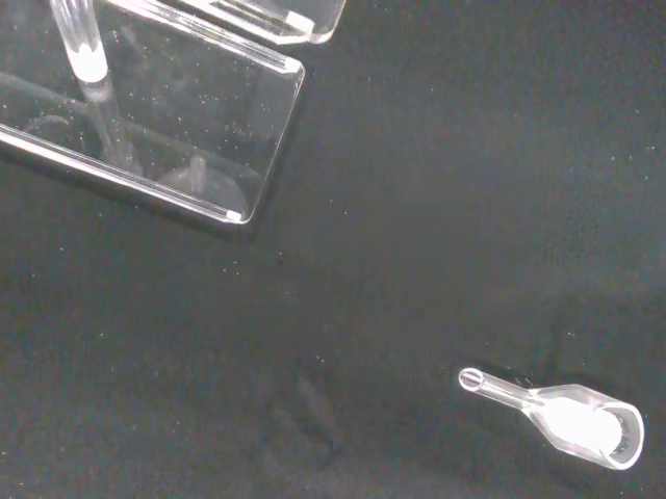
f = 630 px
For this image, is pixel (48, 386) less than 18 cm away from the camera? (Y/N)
N.
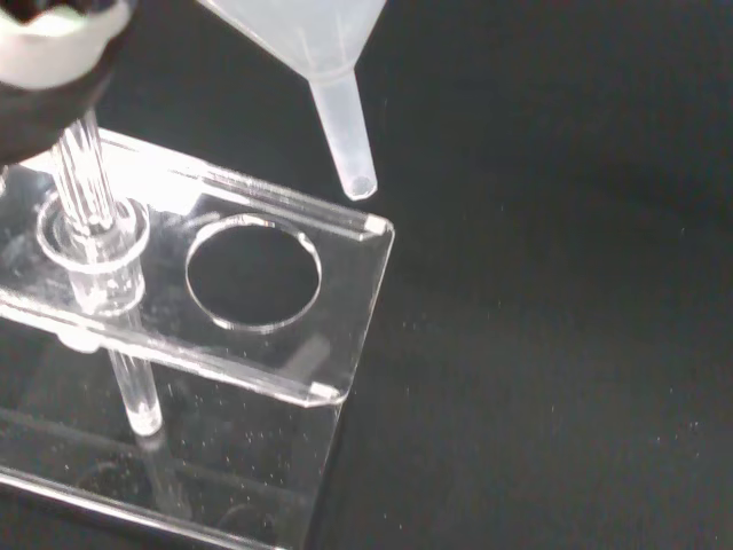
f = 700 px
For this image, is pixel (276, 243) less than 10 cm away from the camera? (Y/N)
N.
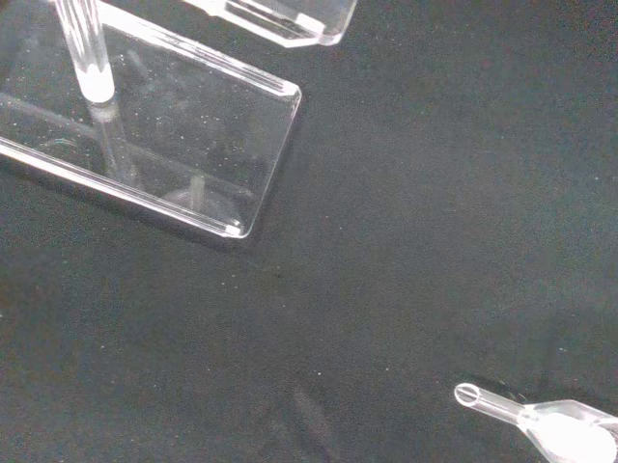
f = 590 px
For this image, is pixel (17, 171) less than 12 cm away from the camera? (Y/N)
N.
